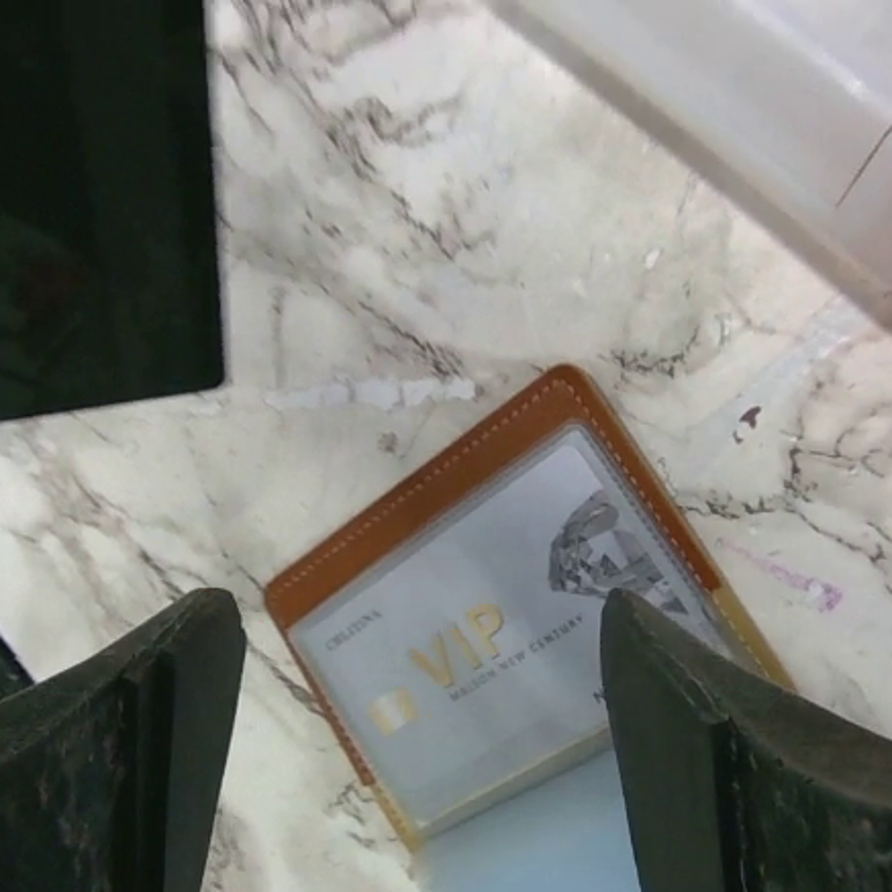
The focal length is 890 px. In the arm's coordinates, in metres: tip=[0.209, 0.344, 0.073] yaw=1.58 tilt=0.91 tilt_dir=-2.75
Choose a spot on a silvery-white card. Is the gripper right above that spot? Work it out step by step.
Silvery-white card: pixel (452, 643)
Spot straight below the gripper: (528, 568)
Gap right in the picture: about -0.019 m
Gap up in the picture: about -0.018 m
Picture right, in the arm's axes = (cos(yaw), sin(yaw)) = (cos(1.58), sin(1.58)) = (-0.009, 1.000)
Picture up, in the arm's axes = (-sin(yaw), cos(yaw)) = (-1.000, -0.009)
Move = gap right * picture right + gap up * picture up = -0.019 * (-0.009, 1.000) + (-0.018) * (-1.000, -0.009) = (0.018, -0.019) m
New position = tip + move = (0.209, 0.344) + (0.018, -0.019) = (0.227, 0.325) m
Distance to move = sqrt(0.018^2 + (-0.019)^2) = 0.026 m
Lined up (within 0.02 m)? 0.026 >= 0.02, so no
